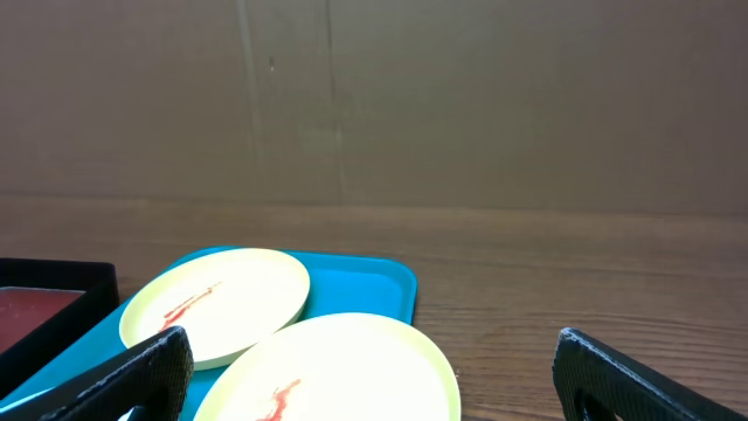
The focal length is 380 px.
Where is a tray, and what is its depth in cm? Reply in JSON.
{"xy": [359, 284], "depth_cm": 42.7}
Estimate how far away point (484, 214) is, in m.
0.579
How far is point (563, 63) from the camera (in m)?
0.507
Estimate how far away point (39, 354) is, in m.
0.331
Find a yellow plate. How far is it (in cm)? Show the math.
Pixel: (348, 367)
Opposite edges: (229, 367), (450, 367)
Size in pixels = 450 - 229 = 221 px
Actual size: about 17.3 cm
Distance from the camera = focal length * actual size / size in pixels = 380 * 17.3 / 221 = 29.7 cm
